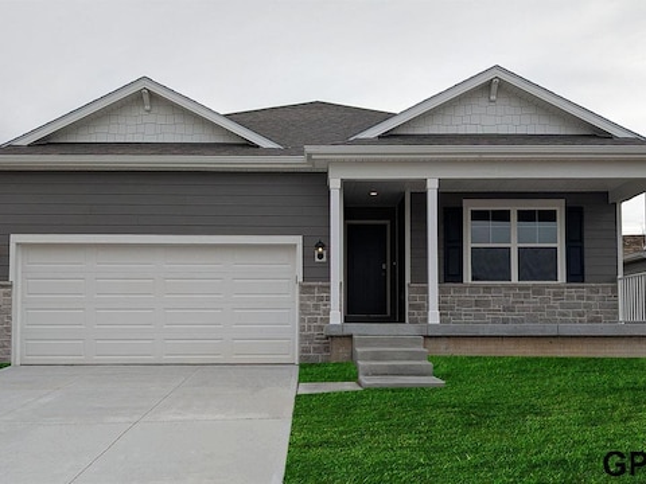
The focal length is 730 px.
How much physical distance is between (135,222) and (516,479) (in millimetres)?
8047

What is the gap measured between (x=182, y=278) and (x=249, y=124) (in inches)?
150

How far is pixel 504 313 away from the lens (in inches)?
474

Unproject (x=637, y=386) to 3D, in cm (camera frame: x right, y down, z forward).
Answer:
(328, 151, 764)

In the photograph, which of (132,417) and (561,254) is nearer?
(132,417)

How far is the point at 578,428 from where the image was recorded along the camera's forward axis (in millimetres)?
5836

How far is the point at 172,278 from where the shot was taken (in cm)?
1134

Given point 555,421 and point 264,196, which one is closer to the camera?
point 555,421

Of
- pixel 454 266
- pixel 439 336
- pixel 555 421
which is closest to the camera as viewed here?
pixel 555 421

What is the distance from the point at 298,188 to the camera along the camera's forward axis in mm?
11367

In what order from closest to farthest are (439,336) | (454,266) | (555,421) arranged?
(555,421), (439,336), (454,266)

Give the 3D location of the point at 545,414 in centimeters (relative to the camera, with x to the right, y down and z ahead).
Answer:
(195, 152, 642)

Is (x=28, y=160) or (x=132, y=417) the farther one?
(x=28, y=160)

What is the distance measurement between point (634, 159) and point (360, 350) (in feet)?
16.2

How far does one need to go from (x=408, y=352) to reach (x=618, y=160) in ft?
14.1

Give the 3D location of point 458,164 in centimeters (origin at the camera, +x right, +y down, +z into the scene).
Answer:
(199, -114, 1074)

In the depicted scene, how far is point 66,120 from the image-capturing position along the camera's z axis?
38.8ft

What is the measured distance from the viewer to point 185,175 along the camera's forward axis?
1134 centimetres

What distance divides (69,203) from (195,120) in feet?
8.04

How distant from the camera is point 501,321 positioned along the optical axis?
12.0m

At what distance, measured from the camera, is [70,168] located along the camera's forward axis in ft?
36.8

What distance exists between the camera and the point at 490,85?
11.7 m

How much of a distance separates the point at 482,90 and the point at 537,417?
6.87m
